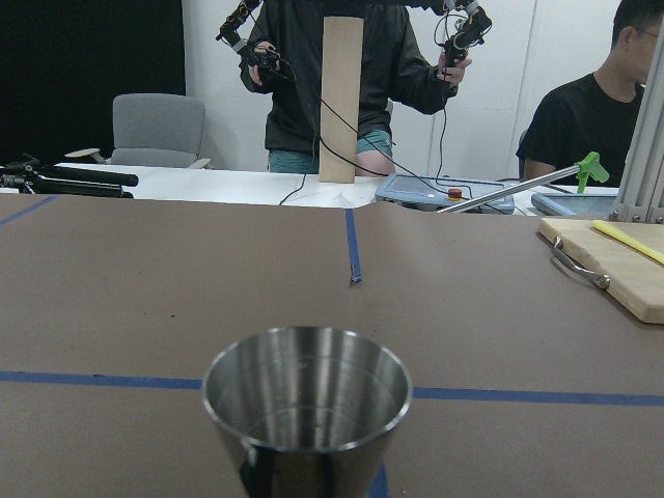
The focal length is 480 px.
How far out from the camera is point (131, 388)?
290mm

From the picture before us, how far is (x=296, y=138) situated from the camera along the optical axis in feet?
5.197

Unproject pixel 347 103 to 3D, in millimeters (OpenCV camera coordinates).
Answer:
(36, -369, 1199)

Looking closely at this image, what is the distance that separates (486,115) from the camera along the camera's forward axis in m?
2.480

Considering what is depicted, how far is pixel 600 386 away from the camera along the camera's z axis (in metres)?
0.312

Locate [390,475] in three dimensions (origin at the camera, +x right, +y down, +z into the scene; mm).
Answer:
(29, 110, 237)

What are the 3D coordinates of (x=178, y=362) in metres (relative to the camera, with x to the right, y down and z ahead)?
(-0.101, 0.073, 0.316)

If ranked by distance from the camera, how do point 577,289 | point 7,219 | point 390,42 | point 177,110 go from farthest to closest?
point 177,110 → point 390,42 → point 7,219 → point 577,289

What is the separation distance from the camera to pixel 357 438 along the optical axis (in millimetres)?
134

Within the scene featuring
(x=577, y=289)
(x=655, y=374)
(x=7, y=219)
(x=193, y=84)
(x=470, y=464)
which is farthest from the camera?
(x=193, y=84)

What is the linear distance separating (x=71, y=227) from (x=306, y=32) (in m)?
1.172

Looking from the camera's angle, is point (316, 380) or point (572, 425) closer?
point (316, 380)

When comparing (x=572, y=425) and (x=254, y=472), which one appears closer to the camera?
(x=254, y=472)

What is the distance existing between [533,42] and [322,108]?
167.2 cm

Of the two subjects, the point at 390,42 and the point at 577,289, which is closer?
the point at 577,289

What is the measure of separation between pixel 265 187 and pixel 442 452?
1007mm

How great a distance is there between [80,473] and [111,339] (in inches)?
4.80

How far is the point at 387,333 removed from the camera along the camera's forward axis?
0.363 meters

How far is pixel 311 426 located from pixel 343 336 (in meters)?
0.029

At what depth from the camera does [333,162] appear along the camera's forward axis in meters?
1.246

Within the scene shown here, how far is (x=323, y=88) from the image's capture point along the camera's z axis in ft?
3.899

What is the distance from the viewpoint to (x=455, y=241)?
0.561 metres

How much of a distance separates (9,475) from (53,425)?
0.034m
